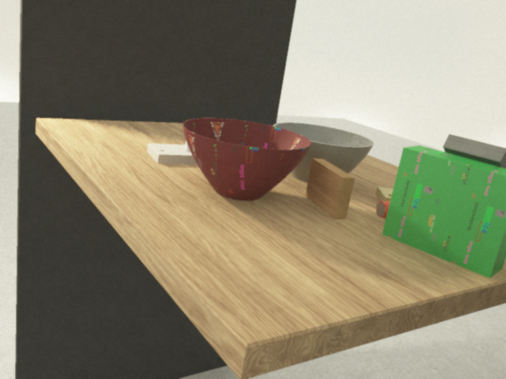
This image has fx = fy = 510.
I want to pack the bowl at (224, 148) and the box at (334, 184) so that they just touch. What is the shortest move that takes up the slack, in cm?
2.1 cm
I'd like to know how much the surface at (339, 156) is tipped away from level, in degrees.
65°
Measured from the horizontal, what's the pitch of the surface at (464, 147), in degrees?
58°
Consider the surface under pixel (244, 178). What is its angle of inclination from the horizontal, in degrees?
55°
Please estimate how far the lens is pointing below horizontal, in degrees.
17°
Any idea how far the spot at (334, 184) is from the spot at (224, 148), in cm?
14.6 cm
